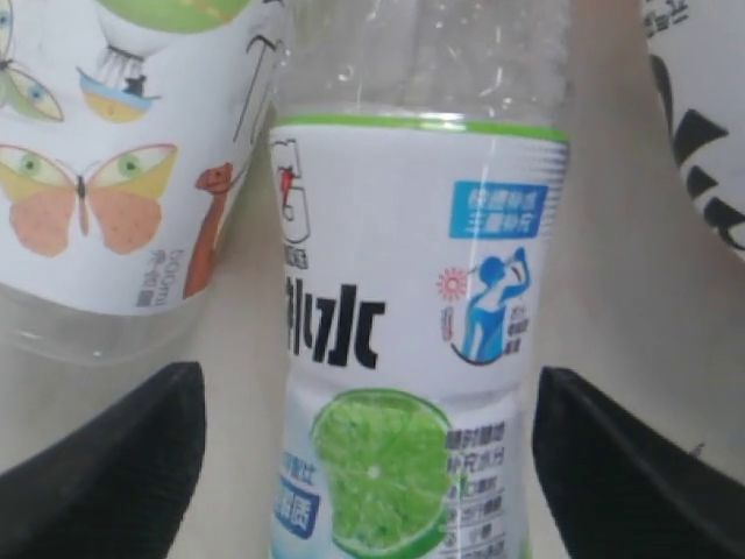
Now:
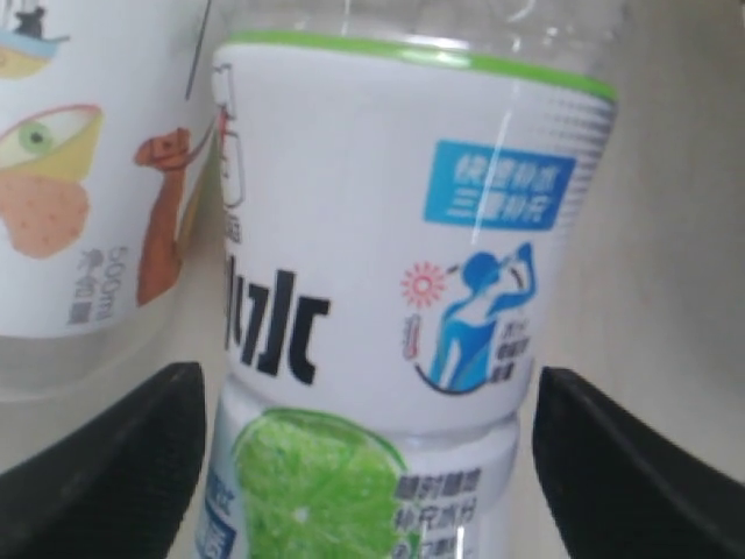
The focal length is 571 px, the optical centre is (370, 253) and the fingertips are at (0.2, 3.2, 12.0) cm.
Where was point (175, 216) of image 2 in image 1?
[216, 229]
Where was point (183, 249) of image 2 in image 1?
[217, 257]
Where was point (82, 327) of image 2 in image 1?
[144, 310]
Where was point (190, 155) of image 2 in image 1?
[231, 183]
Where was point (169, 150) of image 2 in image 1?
[218, 179]
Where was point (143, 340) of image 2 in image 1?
[181, 329]
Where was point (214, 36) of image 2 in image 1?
[258, 98]
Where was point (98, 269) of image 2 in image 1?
[161, 266]
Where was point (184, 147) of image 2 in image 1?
[228, 177]
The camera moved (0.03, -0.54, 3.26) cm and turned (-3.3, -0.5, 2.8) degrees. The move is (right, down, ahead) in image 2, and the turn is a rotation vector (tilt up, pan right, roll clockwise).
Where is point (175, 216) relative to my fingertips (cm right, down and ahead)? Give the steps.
Same point in image 1: (216, 229)
Lens distortion: small
With the camera's turn undone = (216, 229) rotated by (3.3, 0.5, -2.8) degrees = (219, 204)
Parallax in x = 219 - 175 = 44 px
Pixels from centre = 219 - 370 = -151 px
Depth = (focal length × move right - pixels from centre × move ahead) / parallax = (571 × 0.03 - (-151) × 3.26) / 44 = (17.13 - (-492.26)) / 44 = 509.39 / 44 = 11.6 cm
Right of the camera = (x - centre x) × depth / focal length = (175 - 370) × 11.6 / 571 = -4.0 cm
Down from the camera = (y - centre y) × depth / focal length = (216 - 253) × 11.6 / 571 = -0.8 cm
From the fingertips = (right, down, depth) - fingertips = (-4.0, -0.8, 11.6) - (0.2, 3.2, 12.0) = (-4.2, -4.0, -0.4) cm
If I closed now, would that point be between the fingertips? no
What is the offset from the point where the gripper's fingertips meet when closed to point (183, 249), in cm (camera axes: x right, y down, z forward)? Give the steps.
Same point in image 1: (217, 257)
Lens distortion: small
With the camera's turn undone = (217, 257) rotated by (3.3, 0.5, -2.8) degrees = (222, 231)
Parallax in x = 222 - 183 = 39 px
Pixels from centre = 222 - 370 = -148 px
Depth = (focal length × move right - pixels from centre × move ahead) / parallax = (571 × 0.03 - (-148) × 3.26) / 39 = (17.13 - (-482.48)) / 39 = 499.61 / 39 = 12.8 cm
Right of the camera = (x - centre x) × depth / focal length = (183 - 370) × 12.8 / 571 = -4.2 cm
Down from the camera = (y - centre y) × depth / focal length = (249 - 253) × 12.8 / 571 = -0.1 cm
From the fingertips = (right, down, depth) - fingertips = (-4.2, -0.1, 12.8) - (0.2, 3.2, 12.0) = (-4.4, -3.3, 0.8) cm
If I closed now, would that point be between the fingertips? no
